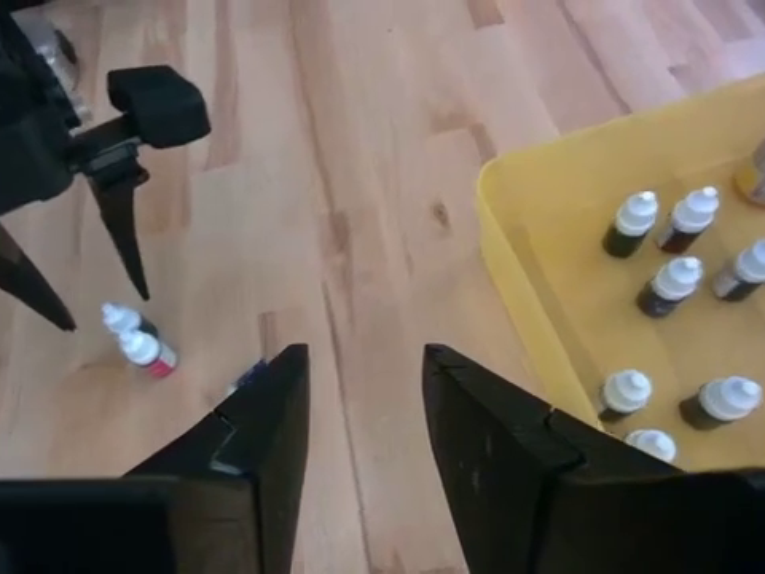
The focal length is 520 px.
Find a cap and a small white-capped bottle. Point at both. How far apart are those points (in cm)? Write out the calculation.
Cap: at (625, 396), depth ≈ 23.3 cm
Small white-capped bottle: at (692, 214), depth ≈ 26.7 cm
Gap in the image plane ≈ 10.3 cm
Depth gap = 26.7 - 23.3 = 3.4 cm
Total distance = sqrt(gap in the image plane^2 + depth gap^2) = sqrt(10.3^2 + 3.4^2) = 10.8 cm
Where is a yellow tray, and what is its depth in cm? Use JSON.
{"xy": [555, 188], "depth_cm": 29.7}
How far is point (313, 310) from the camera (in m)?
0.32
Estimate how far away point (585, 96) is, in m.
0.36
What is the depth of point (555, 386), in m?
0.26
